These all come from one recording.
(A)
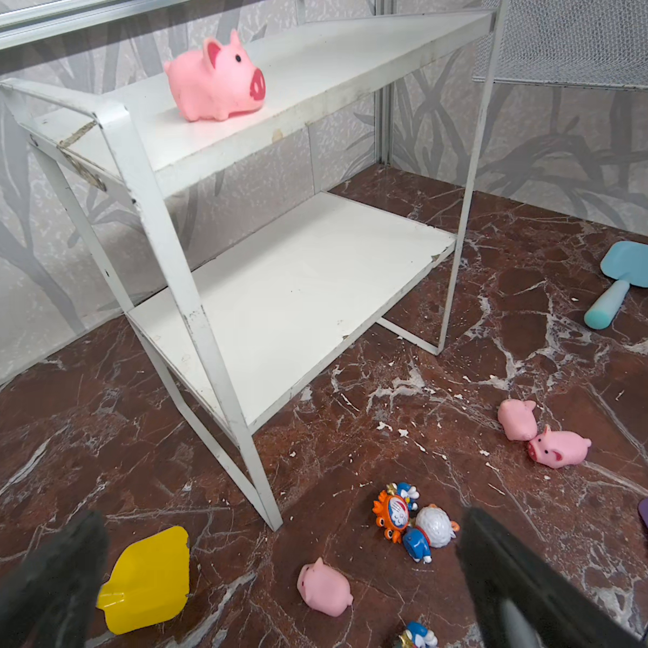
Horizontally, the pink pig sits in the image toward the left.
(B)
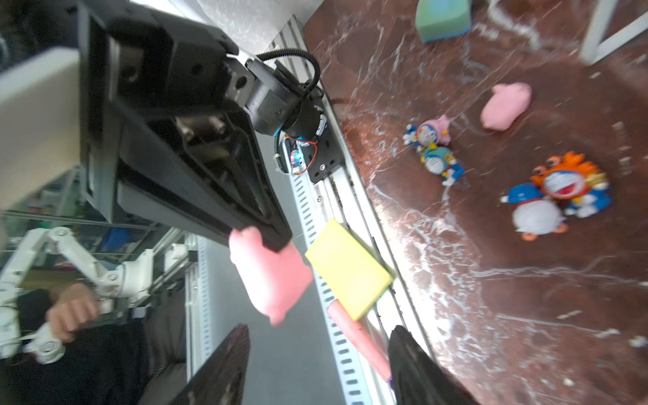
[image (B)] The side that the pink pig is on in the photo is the right.
